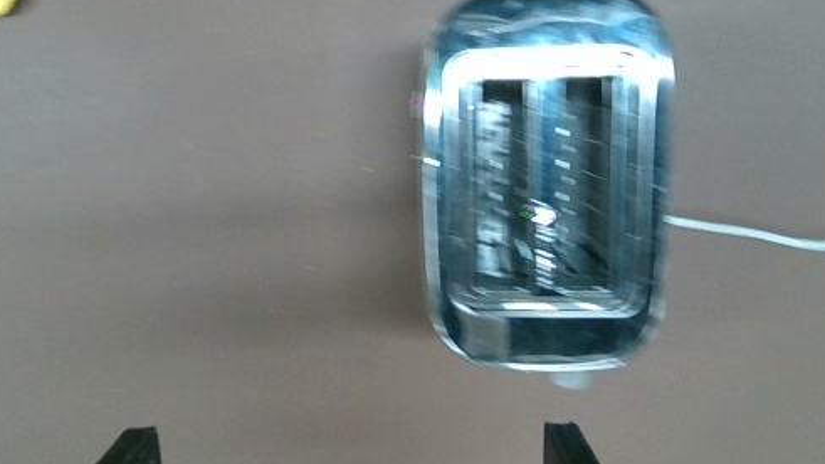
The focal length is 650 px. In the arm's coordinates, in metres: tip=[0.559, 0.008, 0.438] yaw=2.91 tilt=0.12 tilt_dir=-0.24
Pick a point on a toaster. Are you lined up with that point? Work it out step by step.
Toaster: at (546, 170)
Spot straight below the gripper: (425, 242)
Gap right in the picture ≈ 0.078 m
Gap up in the picture ≈ 0.046 m
Picture right, in the arm's axes = (cos(yaw), sin(yaw)) = (cos(2.91), sin(2.91)) = (-0.973, 0.230)
Picture up, in the arm's axes = (-sin(yaw), cos(yaw)) = (-0.230, -0.973)
Move = gap right × picture right + gap up × picture up = 0.078 × (-0.973, 0.230) + 0.046 × (-0.230, -0.973) = (-0.086, -0.027) m
New position = tip + move = (0.559, 0.008) + (-0.086, -0.027) = (0.473, -0.019) m
Length of the move = √((-0.086)² + (-0.027)²) = 0.090 m
Lined up (within 0.02 m)? 0.090 ≥ 0.02, so no
